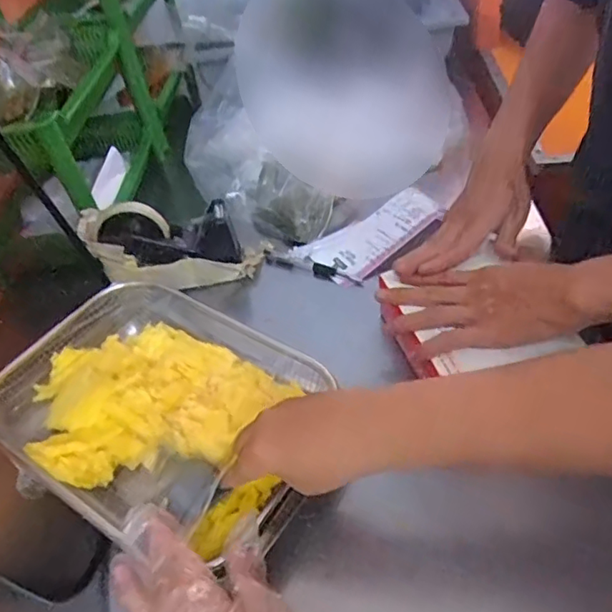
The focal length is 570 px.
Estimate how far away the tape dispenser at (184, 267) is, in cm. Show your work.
Opposite edges: (78, 237), (263, 257)
Actual size: about 22.1 cm
Size in the image = sqrt((263 - 78)^2 + (257 - 237)^2) = 186 px
Depth = focal length * actual size / size in the image = 570 * 22.1 / 186 = 67.7 cm
